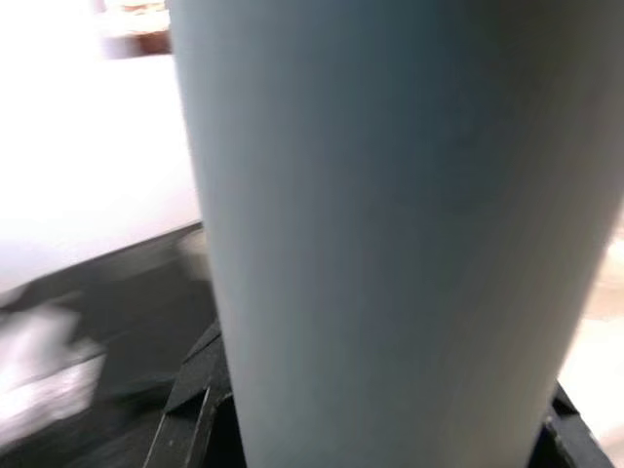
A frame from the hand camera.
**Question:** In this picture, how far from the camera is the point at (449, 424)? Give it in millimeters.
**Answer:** 62

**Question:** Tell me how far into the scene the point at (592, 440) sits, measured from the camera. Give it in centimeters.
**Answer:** 6.1

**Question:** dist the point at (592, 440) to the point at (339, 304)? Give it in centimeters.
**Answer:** 4.6

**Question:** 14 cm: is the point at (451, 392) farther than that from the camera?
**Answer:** No

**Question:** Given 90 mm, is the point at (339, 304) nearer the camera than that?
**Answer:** Yes

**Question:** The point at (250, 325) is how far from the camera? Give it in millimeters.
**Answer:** 62

